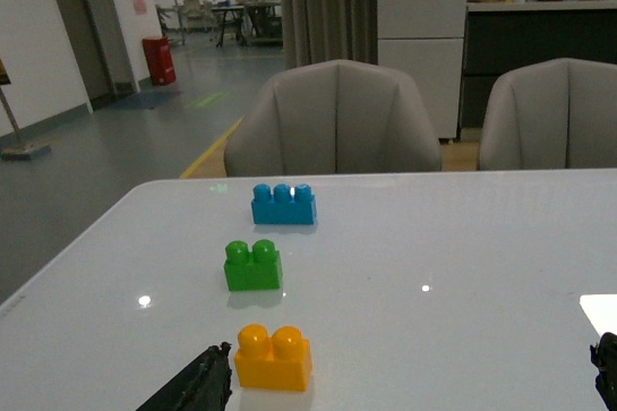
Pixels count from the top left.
the yellow block forward separation from the gripper tips along the approach axis - 217 mm
the yellow block left-right offset relative to the gripper - Left: 86 mm
